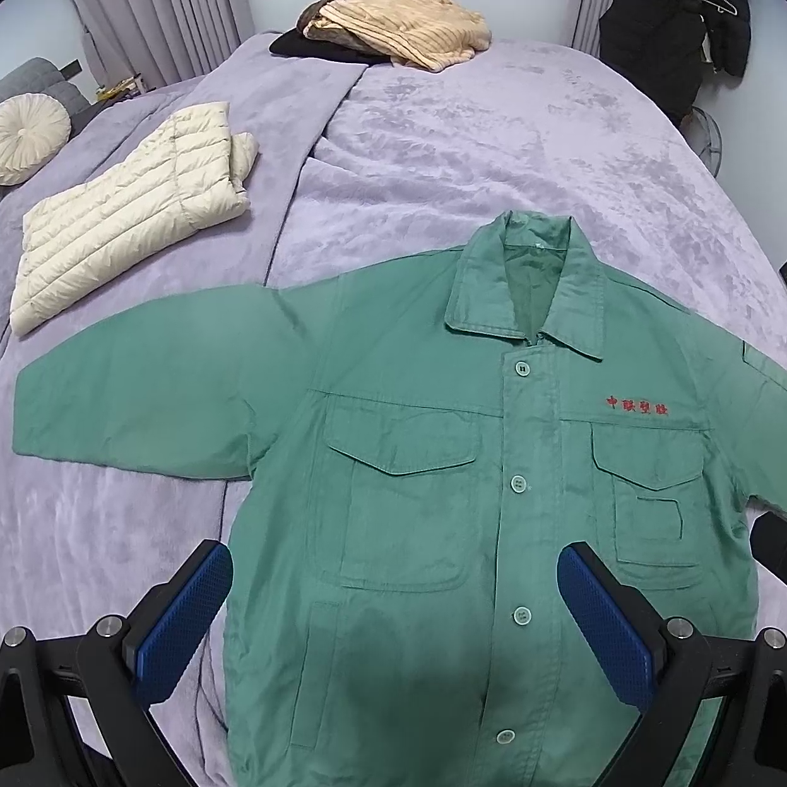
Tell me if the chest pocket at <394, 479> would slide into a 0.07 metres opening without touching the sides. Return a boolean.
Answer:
false
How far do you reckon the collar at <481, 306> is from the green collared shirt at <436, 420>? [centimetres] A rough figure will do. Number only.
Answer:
13
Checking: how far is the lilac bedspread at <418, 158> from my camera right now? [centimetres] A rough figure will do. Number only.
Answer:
48
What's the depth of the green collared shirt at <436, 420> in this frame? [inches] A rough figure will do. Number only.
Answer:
13
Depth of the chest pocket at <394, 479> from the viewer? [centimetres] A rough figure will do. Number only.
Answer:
32
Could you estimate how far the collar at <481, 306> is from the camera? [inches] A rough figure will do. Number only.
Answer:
14
